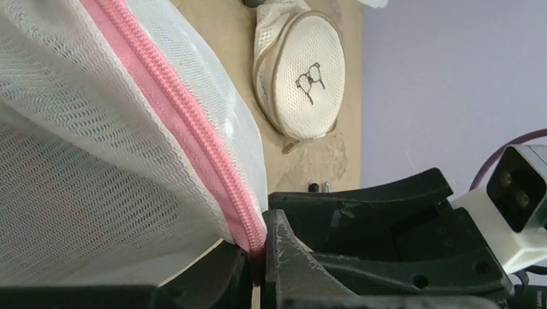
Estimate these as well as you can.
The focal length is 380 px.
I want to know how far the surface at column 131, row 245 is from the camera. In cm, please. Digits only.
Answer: 11.7
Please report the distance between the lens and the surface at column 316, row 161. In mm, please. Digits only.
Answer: 567
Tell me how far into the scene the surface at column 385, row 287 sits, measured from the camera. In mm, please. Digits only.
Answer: 192
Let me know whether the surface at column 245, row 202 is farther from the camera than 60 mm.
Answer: Yes
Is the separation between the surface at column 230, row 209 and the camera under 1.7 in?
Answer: No
